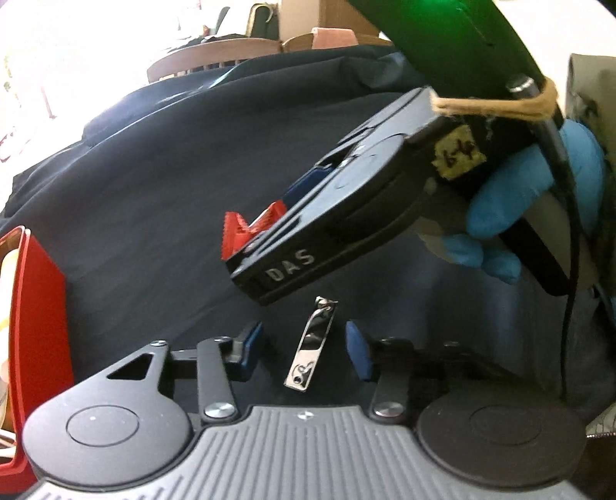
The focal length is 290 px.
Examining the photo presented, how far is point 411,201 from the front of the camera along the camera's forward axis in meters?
0.07

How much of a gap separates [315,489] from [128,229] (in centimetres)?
25.3

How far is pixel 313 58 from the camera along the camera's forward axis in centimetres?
35.5

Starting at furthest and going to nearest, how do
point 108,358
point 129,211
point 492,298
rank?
point 129,211
point 492,298
point 108,358

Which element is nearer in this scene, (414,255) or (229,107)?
(414,255)

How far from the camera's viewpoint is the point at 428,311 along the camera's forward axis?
0.17 meters

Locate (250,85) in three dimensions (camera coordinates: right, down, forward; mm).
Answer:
(-64, -208, 303)

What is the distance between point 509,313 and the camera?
0.17 meters

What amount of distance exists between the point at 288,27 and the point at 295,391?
2211 mm

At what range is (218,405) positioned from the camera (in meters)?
0.06

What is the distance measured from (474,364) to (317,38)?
3.382 ft

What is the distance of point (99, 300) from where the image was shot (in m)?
0.18

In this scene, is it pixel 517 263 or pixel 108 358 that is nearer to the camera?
pixel 517 263

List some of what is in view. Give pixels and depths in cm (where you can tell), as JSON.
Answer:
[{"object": "bench", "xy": [154, 200], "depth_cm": 24.4}, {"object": "shiny metal nail clipper", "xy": [311, 344], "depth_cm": 15.5}, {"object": "blue glove", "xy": [531, 200]}]

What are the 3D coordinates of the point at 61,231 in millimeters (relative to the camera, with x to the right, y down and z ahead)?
(-251, -26, 219)

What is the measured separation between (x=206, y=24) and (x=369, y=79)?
9.991ft

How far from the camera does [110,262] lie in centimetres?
20.2

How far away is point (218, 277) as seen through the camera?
0.20 m
